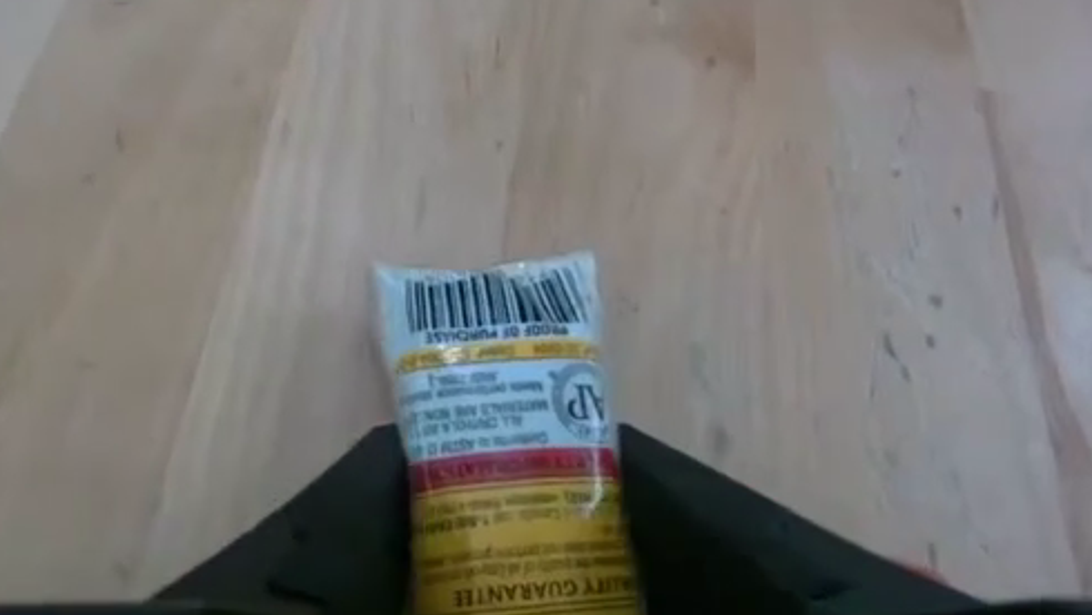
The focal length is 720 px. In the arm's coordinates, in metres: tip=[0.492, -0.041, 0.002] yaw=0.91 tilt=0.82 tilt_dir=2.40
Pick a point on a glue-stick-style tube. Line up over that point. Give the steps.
Glue-stick-style tube: pixel (507, 448)
Spot straight below the gripper: (507, 446)
Offset right in the image ≈ -0.003 m
Offset up in the image ≈ -0.006 m
Image right, in the arm's axes = (cos(yaw), sin(yaw)) = (cos(0.91), sin(0.91)) = (0.614, 0.790)
Image up, in the arm's axes = (-sin(yaw), cos(yaw)) = (-0.790, 0.614)
Move = offset right * image right + offset up * image up = -0.003 * (0.614, 0.790) + (-0.006) * (-0.790, 0.614) = (0.003, -0.006) m
Goal = tip + move = (0.492, -0.041) + (0.003, -0.006) = (0.495, -0.047) m
Distance to move = sqrt(0.003^2 + (-0.006)^2) = 0.007 m
Lined up before moving (within 0.02 m)? 0.007 < 0.02, so yes
